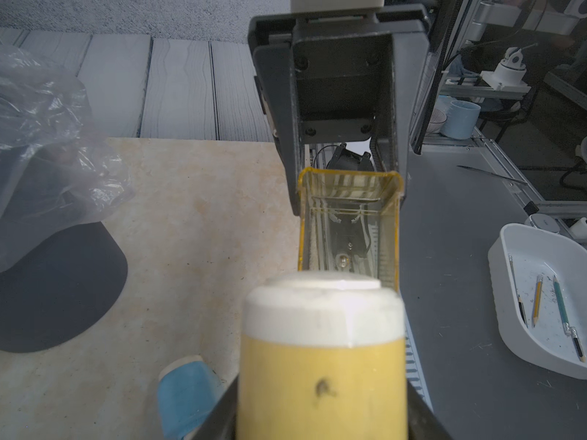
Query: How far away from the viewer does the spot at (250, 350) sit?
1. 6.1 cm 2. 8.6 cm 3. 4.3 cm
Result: 1
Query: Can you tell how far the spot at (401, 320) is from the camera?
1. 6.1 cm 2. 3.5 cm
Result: 1
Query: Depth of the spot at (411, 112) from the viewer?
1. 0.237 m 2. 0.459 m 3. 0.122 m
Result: 3
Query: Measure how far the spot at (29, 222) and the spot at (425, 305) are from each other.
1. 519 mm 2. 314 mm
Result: 1
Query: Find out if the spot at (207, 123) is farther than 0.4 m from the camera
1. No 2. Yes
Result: 2
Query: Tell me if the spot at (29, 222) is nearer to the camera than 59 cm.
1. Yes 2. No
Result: 1
